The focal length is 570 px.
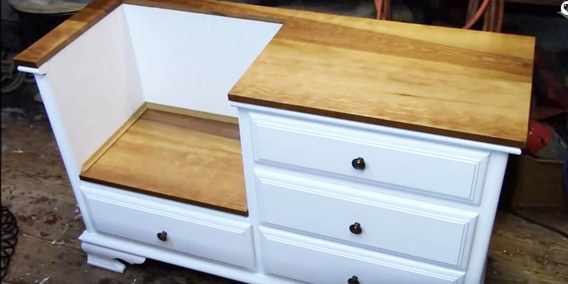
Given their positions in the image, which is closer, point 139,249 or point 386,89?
point 386,89

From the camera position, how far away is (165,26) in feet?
4.83

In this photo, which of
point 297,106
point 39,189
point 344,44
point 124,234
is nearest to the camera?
point 297,106

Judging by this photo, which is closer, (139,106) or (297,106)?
(297,106)

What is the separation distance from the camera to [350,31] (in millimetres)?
1265

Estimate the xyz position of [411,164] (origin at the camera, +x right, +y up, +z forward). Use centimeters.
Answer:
(23, -4, 103)

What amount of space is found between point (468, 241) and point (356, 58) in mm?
419

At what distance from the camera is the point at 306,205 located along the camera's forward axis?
3.87 ft

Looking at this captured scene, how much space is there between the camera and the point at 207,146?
1.45 meters

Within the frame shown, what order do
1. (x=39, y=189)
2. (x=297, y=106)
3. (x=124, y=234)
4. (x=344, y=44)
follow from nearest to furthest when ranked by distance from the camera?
(x=297, y=106), (x=344, y=44), (x=124, y=234), (x=39, y=189)

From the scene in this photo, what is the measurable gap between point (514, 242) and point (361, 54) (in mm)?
788

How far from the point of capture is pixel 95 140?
142 cm

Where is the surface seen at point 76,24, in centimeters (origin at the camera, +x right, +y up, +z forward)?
(-47, 27, 131)

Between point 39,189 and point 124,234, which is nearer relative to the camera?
point 124,234

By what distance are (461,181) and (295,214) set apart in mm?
359

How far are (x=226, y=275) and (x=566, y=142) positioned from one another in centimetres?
99

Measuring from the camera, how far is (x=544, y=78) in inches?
62.6

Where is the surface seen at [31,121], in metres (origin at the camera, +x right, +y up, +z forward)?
(-0.95, 0.08, 2.15)

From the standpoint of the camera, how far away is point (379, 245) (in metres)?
1.19

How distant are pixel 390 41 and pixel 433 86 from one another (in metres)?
0.19

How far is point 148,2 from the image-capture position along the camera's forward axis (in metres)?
1.45

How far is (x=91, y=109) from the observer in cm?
138

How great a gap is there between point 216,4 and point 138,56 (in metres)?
0.28
